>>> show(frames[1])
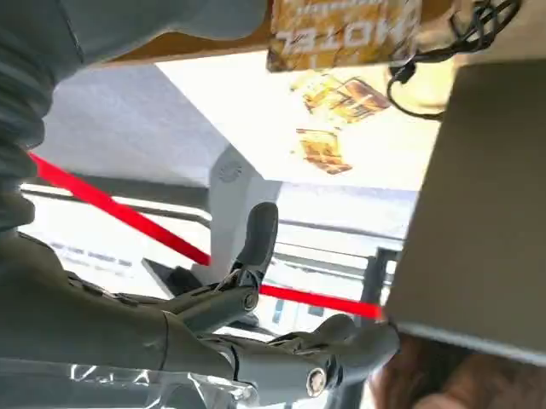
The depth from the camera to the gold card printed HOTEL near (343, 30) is 0.12 metres.
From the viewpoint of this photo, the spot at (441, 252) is 0.16 metres away.
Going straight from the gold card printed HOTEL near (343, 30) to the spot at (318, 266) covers 3.93 metres.
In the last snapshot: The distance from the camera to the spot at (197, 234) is 3.49 metres.
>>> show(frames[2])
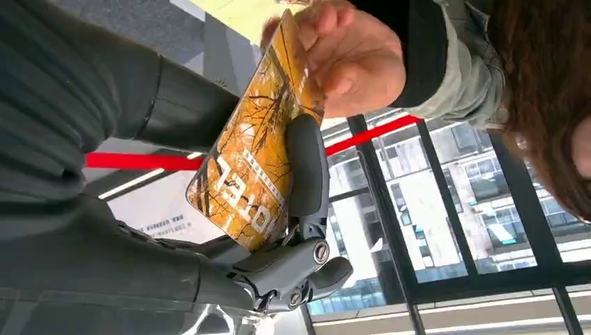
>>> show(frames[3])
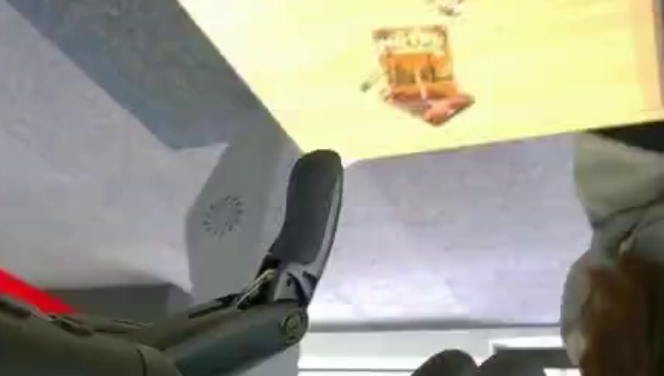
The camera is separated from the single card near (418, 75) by 0.52 metres.
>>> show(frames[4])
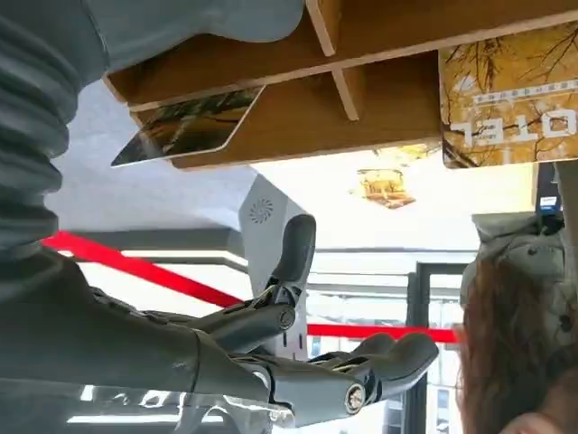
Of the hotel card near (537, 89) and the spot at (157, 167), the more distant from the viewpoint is the spot at (157, 167).
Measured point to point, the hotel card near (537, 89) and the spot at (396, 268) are 3.65 metres apart.
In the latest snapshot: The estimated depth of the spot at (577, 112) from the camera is 0.11 metres.
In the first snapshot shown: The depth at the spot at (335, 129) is 0.45 metres.
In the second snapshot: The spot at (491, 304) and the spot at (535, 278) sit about 0.51 metres from each other.
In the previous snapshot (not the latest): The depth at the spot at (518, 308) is 3.26 metres.
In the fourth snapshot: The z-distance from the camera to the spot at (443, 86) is 0.13 metres.
